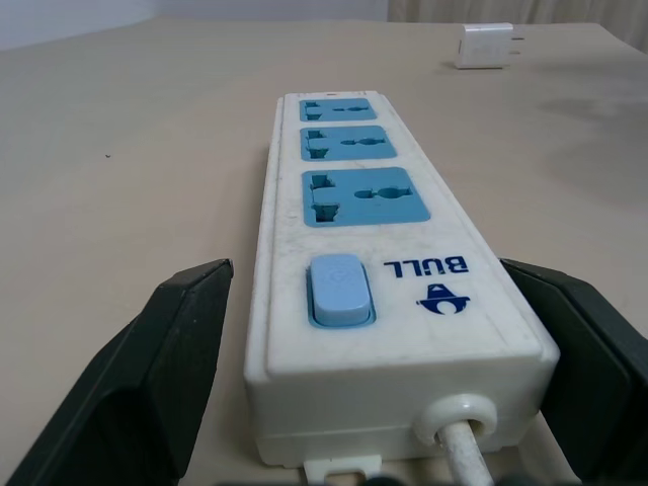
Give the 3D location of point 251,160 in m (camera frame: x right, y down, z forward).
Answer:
(-0.039, -0.045, 0.212)

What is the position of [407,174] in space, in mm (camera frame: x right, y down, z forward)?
(26, -22, 123)

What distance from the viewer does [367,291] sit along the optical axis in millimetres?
77

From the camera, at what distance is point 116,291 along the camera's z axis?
0.131 meters

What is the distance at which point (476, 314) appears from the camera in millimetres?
76

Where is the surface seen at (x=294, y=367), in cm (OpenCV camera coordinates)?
(-0.5, 2.1, 6.8)

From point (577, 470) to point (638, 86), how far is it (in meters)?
0.326

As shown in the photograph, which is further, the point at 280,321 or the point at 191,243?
the point at 191,243

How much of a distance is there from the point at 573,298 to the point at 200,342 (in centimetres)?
7.2

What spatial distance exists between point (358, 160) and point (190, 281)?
0.075 metres

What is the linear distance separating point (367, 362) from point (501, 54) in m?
0.362

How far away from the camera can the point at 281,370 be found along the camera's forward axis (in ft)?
0.223

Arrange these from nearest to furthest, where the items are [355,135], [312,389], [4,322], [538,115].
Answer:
[312,389], [4,322], [355,135], [538,115]

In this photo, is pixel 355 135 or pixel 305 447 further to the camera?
pixel 355 135

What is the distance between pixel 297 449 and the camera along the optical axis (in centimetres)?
8.3

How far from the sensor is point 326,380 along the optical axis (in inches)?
2.72

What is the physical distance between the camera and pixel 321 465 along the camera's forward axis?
8.5 cm

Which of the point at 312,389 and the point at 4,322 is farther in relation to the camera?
the point at 4,322

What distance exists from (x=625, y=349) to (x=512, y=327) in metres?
0.017

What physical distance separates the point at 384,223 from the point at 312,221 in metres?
0.018

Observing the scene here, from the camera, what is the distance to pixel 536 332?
7.2cm

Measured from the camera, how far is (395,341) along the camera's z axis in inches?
2.81

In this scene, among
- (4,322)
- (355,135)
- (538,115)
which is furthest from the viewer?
(538,115)
